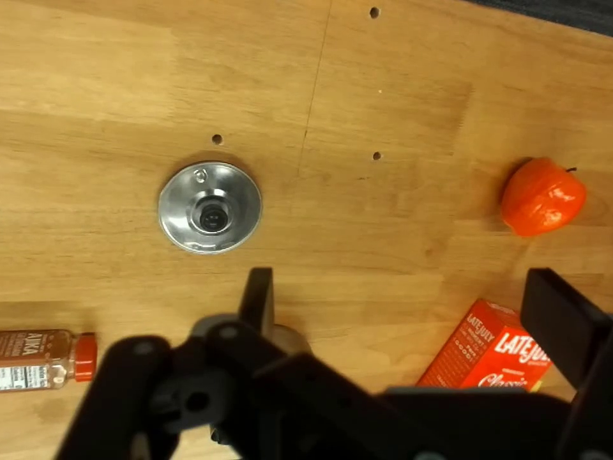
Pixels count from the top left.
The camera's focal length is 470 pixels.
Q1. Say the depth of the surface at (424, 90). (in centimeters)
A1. 45.1 cm

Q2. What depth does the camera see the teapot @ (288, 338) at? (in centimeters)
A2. 52.7 cm

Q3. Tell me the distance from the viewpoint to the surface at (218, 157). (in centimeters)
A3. 42.5 cm

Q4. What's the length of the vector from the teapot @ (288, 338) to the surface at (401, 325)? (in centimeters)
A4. 16.4 cm

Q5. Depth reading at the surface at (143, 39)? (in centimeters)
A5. 36.2 cm

